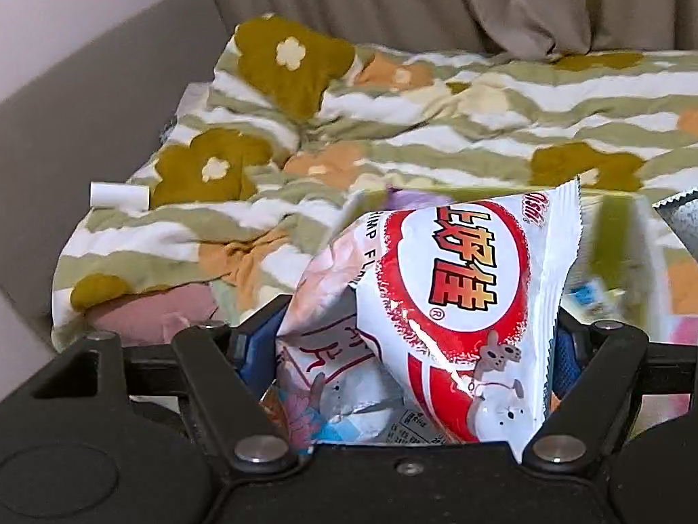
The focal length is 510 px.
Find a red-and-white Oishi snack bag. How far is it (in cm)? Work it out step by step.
Location: (458, 293)
Edge pixels: (356, 309), (555, 320)
Size in pixels = sqrt((555 - 356)**2 + (320 - 309)**2) = 199 px
Actual size ~ 4.8 cm
Depth = focal length * actual size / size in pixels = 510 * 4.8 / 199 = 12.3 cm
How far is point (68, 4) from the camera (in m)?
1.054
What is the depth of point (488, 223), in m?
0.133
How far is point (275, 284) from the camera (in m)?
0.767
